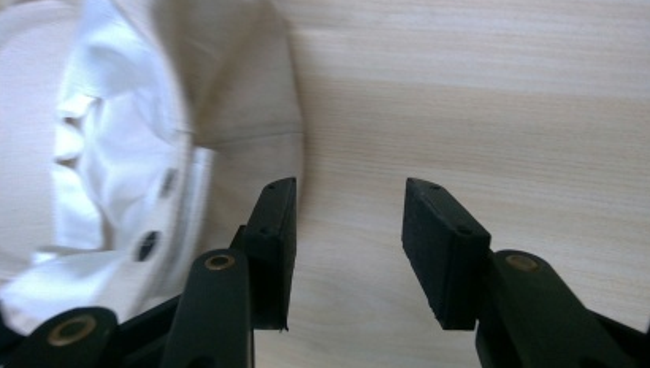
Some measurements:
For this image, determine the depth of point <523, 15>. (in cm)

16.6 centimetres

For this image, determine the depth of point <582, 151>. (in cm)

16.4 centimetres

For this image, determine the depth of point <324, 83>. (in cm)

19.5 centimetres

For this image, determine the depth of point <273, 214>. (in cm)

8.2 centimetres

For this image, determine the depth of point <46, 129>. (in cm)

23.6 centimetres

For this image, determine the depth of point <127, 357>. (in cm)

5.9 centimetres

